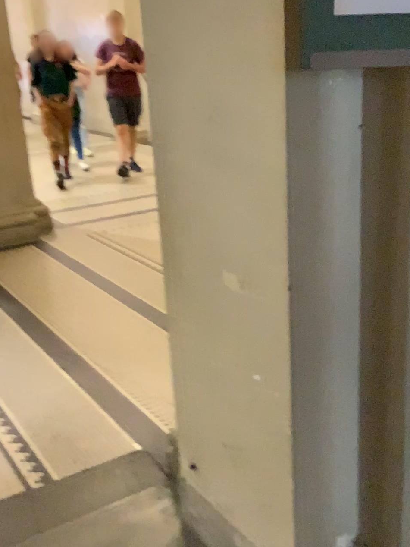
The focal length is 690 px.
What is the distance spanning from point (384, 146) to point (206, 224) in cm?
48

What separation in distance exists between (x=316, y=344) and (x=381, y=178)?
39cm

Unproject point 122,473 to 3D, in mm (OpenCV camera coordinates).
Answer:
(-297, 722, 2494)

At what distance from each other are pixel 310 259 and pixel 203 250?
33cm

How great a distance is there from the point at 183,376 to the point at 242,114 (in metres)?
0.81

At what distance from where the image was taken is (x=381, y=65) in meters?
1.09

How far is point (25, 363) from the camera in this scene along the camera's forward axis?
3397 millimetres

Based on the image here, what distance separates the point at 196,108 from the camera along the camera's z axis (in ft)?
5.18

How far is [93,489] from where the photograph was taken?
2.42m

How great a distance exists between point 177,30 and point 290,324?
0.71 m

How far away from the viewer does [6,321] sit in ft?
13.0

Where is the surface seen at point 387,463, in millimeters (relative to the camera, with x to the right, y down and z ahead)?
(415, 432, 1561)

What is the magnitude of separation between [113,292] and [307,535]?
2.84 metres

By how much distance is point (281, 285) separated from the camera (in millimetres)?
1458

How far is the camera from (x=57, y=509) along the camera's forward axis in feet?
7.65

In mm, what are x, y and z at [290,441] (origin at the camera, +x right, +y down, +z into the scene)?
(195, 382, 1569)

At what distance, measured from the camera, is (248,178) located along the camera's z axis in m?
1.47

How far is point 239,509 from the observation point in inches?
72.1
